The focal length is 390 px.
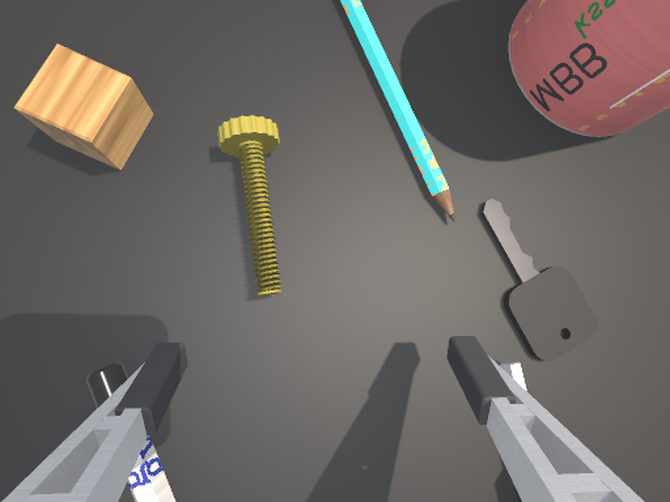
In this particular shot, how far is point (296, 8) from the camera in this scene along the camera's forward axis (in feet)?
0.487

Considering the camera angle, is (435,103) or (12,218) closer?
(12,218)

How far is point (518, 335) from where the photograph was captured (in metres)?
0.139

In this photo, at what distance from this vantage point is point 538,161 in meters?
0.152

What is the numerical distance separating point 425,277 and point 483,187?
0.042 meters

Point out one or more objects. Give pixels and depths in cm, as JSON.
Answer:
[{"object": "key", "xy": [539, 296], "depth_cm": 13.9}, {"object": "pencil", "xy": [399, 105], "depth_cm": 14.0}, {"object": "bolt", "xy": [250, 149], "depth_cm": 12.3}, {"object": "block", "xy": [87, 106], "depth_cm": 10.9}]

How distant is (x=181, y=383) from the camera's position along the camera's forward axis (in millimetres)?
121

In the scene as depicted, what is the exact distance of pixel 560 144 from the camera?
0.155 meters

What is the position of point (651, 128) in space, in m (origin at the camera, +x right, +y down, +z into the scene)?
(0.131, -0.051, 0.162)

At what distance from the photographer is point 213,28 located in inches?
5.61

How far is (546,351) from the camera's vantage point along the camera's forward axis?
0.446ft

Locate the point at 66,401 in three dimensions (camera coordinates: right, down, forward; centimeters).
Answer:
(-8.0, 4.5, 11.6)

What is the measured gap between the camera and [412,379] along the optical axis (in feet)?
0.431

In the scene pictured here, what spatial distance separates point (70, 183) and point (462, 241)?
13.4 centimetres

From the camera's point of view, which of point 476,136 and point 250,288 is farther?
point 476,136

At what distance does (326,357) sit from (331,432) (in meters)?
0.023

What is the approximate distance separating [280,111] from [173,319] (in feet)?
0.263
